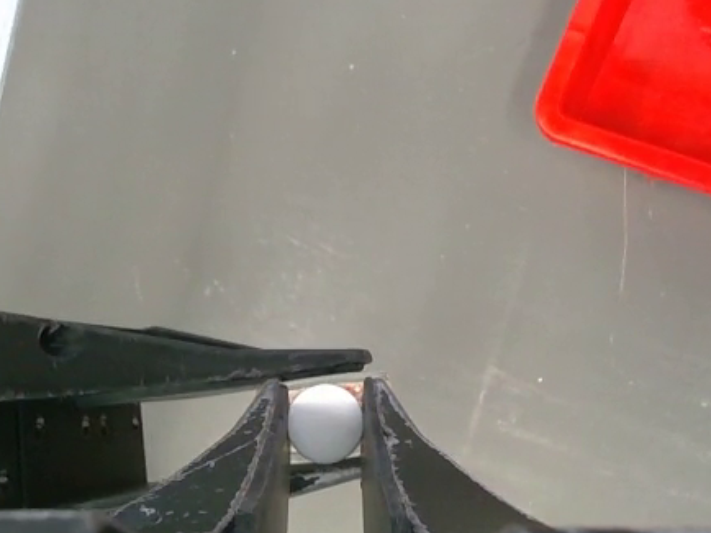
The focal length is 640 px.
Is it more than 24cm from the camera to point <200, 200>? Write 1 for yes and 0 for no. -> 1
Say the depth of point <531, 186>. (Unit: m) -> 0.449m
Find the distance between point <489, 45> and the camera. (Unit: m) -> 0.466m
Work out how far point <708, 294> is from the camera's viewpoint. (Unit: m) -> 0.408m
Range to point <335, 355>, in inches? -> 6.7in
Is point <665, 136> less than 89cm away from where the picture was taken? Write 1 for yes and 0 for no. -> 1
